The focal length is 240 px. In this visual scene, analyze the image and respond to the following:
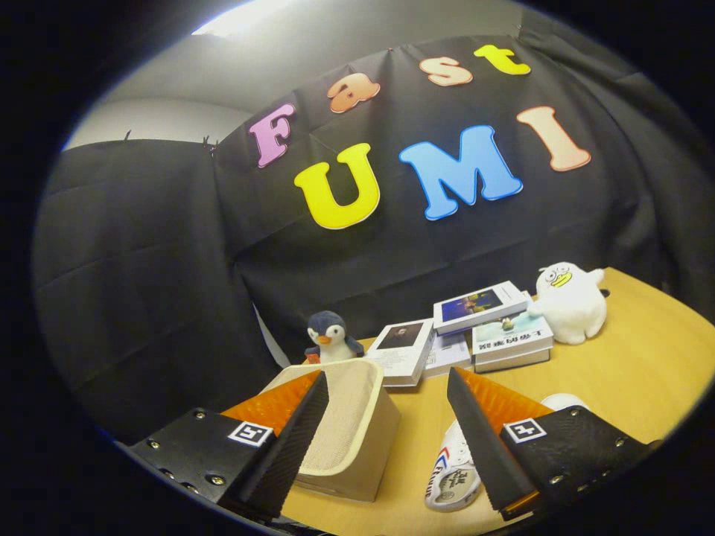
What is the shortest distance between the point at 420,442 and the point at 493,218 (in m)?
0.75

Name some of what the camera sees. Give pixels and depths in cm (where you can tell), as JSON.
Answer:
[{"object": "white shoe", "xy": [451, 476]}, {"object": "wooden table", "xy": [649, 372]}, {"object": "penguin plush", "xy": [330, 339], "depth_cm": 59.6}, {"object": "white duck plush", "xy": [568, 301], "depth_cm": 34.9}, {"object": "beige storage box", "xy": [351, 424]}]

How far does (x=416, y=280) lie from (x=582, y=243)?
0.64 meters

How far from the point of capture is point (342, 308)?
99.1 cm

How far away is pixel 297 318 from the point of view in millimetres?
1075

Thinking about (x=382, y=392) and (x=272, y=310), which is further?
(x=272, y=310)

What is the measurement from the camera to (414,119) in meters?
0.71

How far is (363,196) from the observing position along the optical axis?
0.85 m

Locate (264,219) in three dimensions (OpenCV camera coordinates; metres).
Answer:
(-0.412, -0.242, 1.008)

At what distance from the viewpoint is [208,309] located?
0.88 m

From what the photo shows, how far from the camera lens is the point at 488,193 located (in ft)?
2.24

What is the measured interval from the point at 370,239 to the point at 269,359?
0.82 meters

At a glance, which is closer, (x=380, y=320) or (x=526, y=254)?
(x=526, y=254)

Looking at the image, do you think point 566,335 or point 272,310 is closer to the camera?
point 566,335

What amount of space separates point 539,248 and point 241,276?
1.26 metres

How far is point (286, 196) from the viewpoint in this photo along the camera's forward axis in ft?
3.12

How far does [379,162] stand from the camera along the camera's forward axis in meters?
0.80

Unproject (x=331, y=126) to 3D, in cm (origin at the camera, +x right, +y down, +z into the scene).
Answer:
(-12.3, -65.1, 82.4)
